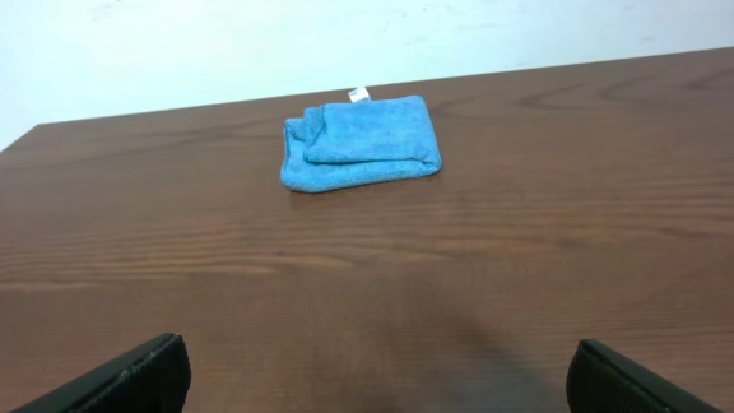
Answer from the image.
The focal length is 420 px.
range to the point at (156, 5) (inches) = 22.6
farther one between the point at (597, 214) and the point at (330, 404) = point at (597, 214)
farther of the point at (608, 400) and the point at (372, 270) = point at (372, 270)
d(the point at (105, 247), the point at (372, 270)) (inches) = 10.2
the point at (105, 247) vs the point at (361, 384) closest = point at (361, 384)
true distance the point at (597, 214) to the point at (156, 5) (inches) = 23.9
